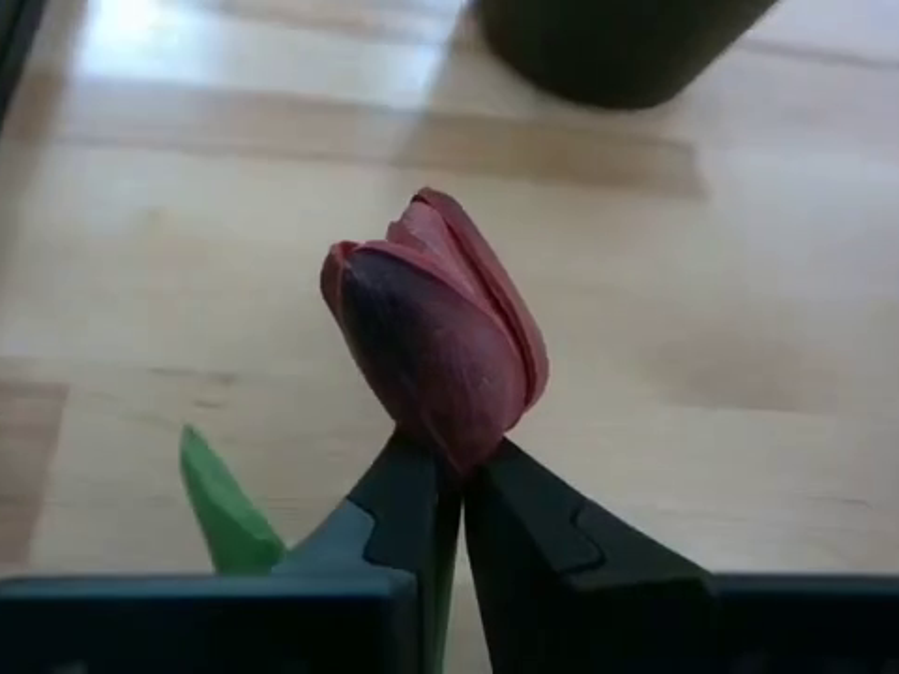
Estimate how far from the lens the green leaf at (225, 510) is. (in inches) 5.3 inches
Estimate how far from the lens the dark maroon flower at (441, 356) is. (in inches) 3.4 inches
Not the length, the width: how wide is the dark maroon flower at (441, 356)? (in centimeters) 2.6 centimeters
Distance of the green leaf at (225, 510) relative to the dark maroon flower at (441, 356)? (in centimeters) 7.3 centimeters
